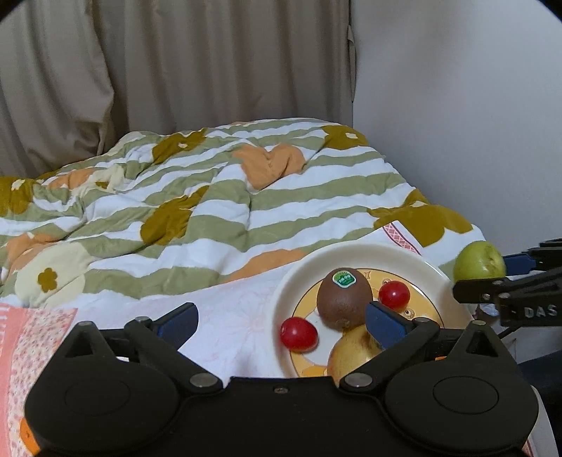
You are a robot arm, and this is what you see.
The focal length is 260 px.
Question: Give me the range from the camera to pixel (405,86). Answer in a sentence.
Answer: The depth at pixel (405,86) is 75.2 cm.

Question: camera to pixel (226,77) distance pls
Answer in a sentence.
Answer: Pixel (226,77) is at a depth of 100.0 cm.

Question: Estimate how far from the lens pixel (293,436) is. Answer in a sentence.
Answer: The distance between the lens and pixel (293,436) is 4.4 cm.

